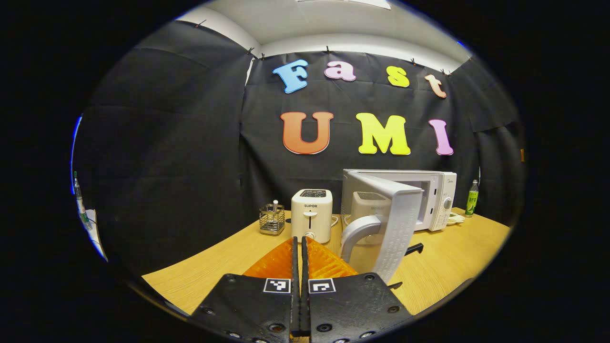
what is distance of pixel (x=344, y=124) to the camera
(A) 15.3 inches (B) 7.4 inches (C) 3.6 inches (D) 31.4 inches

D

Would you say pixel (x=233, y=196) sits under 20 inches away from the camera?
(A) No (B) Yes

A

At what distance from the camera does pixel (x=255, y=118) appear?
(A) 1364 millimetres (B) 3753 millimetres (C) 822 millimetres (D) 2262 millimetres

C

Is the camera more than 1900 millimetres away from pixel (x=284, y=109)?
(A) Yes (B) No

B

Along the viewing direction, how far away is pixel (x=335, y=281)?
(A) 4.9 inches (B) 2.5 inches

B

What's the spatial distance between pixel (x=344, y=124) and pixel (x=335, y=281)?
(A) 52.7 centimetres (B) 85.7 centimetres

B

